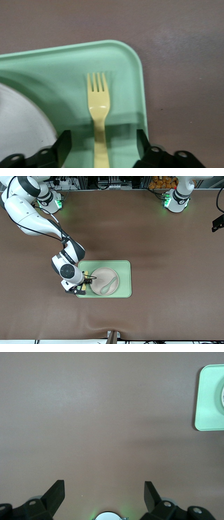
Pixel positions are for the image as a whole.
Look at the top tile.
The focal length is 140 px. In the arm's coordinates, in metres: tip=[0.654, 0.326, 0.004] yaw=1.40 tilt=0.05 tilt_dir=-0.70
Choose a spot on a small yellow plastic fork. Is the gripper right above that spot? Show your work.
Small yellow plastic fork: pixel (97, 105)
Spot straight below the gripper: (103, 133)
Offset right in the picture ≈ -0.005 m
Offset up in the picture ≈ 0.038 m
Picture right, in the arm's axes = (cos(yaw), sin(yaw)) = (cos(1.40), sin(1.40)) = (0.170, 0.985)
Picture up, in the arm's axes = (-sin(yaw), cos(yaw)) = (-0.985, 0.170)
Move = offset right × picture right + offset up × picture up = -0.005 × (0.170, 0.985) + 0.038 × (-0.985, 0.170) = (-0.038, 0.002) m
Goal = tip + move = (0.654, 0.326) + (-0.038, 0.002) = (0.616, 0.328) m
Distance to move = √((-0.038)² + 0.002²) = 0.038 m
Lined up (within 0.02 m)? 0.038 ≥ 0.02, so no
